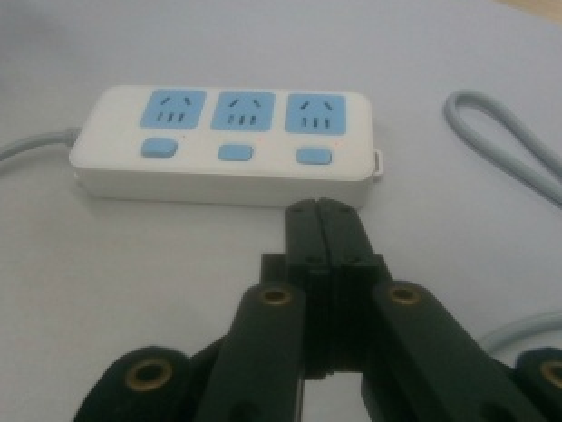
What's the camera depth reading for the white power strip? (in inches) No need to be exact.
8
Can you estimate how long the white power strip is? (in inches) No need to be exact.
7
